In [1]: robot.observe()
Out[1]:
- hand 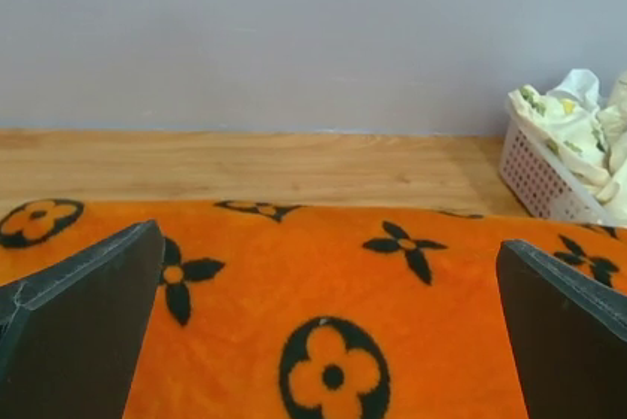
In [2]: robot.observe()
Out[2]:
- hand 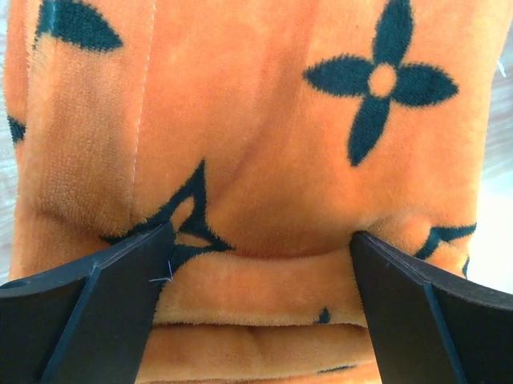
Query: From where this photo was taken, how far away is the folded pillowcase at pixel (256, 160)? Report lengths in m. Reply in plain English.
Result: The folded pillowcase at pixel (256, 160) appears at a camera distance of 0.124 m.
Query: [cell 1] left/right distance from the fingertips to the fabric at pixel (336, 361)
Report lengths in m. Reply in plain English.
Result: Measured left/right from the fingertips, the fabric at pixel (336, 361) sits 0.003 m to the right.
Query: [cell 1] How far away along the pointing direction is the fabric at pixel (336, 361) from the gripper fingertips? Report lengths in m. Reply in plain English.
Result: The forward distance from the fingertips along the tool axis to the fabric at pixel (336, 361) is 0.033 m.
